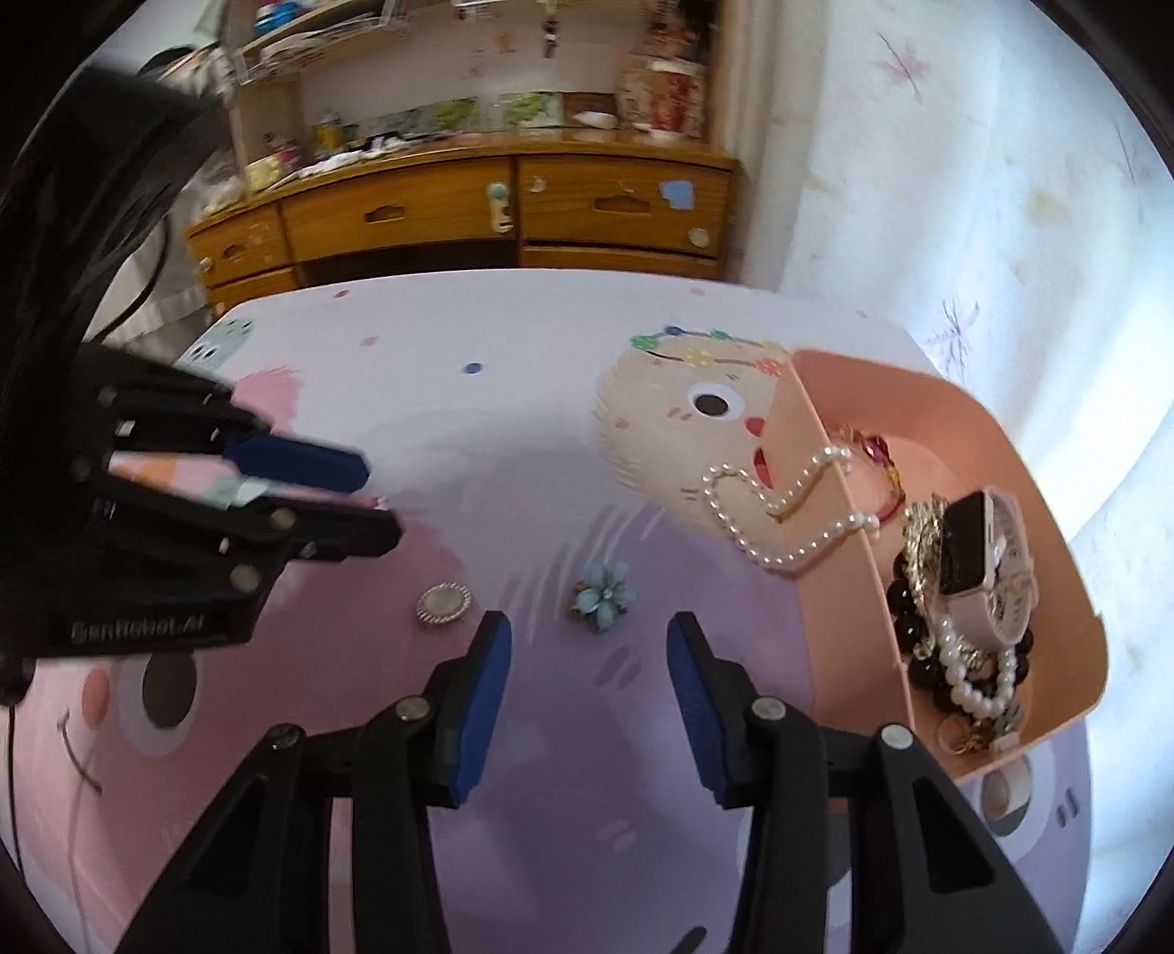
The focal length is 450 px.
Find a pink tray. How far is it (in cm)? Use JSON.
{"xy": [947, 397], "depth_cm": 17.6}
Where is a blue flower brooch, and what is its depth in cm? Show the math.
Pixel: (604, 595)
Opposite edges: (581, 577), (628, 608)
Span in the image = √((628 − 581)² + (608 − 577)²) = 56 px
True span ≈ 1.9 cm
Distance from the camera = focal length × true span / span in the image = 450 × 1.9 / 56 = 15.3 cm
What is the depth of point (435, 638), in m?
0.139
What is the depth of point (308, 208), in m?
0.581
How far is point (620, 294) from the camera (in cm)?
29.1
